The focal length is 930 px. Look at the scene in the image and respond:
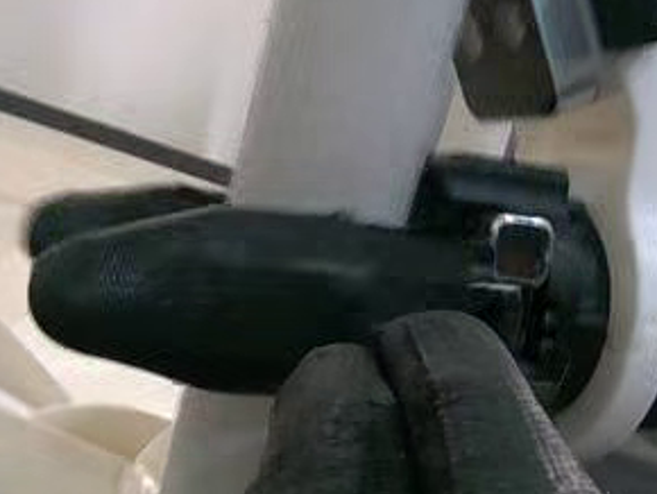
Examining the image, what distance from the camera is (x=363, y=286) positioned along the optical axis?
0.464 feet

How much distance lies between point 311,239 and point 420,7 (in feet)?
0.131

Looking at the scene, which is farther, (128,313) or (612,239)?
(612,239)

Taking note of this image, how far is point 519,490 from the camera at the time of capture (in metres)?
0.062

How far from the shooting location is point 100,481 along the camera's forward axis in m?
0.201

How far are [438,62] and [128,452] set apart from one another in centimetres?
11.5

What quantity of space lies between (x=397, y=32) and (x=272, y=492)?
96 mm

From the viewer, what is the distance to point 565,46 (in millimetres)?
175

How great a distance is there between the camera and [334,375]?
0.259 ft

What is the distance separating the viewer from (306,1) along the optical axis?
0.483 feet

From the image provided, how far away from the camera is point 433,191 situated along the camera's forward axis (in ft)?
0.548

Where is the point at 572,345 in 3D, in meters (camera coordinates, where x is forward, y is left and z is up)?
(0.180, -0.047, -0.019)

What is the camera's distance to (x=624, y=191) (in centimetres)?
18.4

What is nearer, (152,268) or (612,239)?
(152,268)

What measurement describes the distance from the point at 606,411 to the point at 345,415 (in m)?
0.123

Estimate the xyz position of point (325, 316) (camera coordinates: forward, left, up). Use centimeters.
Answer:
(14.0, 0.0, -1.0)

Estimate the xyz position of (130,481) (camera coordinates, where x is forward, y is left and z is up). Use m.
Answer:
(0.199, 0.043, -0.051)

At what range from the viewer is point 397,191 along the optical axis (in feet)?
0.512

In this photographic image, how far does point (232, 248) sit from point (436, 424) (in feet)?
0.237

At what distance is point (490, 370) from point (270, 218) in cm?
7.0
